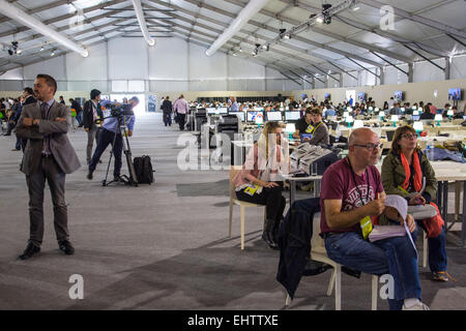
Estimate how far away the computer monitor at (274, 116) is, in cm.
1153.9
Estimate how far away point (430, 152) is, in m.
5.361
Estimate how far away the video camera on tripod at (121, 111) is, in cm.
735.5
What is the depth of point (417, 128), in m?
8.562
